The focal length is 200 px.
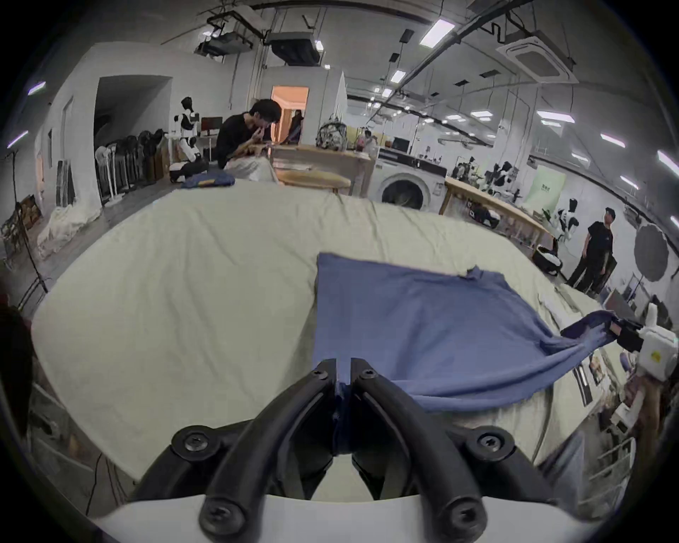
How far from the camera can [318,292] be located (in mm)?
387

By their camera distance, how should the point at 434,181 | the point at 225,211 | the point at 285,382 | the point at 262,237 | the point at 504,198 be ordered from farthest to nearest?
the point at 504,198, the point at 434,181, the point at 225,211, the point at 262,237, the point at 285,382

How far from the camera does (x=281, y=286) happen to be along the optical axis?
1.260 feet

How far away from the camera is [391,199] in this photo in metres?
1.542

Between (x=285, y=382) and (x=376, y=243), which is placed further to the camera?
(x=376, y=243)

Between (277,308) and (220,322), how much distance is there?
10.3cm

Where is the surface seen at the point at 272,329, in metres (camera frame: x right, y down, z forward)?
(-0.108, 0.093, 0.305)

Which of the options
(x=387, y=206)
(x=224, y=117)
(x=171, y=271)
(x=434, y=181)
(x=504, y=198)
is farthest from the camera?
(x=224, y=117)

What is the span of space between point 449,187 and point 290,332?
1.721m

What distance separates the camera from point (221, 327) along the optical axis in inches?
11.08

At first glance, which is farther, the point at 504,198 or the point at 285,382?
the point at 504,198

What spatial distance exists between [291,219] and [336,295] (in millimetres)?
350

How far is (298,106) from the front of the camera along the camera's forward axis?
187.81 inches

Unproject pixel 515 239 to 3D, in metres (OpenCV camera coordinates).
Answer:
(4.033, -0.759, 3.456)

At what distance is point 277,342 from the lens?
28.9 centimetres

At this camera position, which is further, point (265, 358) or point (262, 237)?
point (262, 237)

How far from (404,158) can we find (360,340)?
1.450 meters

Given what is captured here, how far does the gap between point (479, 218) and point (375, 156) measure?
3.596 metres

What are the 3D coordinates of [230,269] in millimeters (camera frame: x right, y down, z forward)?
(-231, -6, 385)

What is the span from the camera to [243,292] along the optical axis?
349 mm

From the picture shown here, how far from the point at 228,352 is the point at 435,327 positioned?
38.2 cm

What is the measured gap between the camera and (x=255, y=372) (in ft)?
0.803

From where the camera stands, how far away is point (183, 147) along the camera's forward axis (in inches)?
90.18
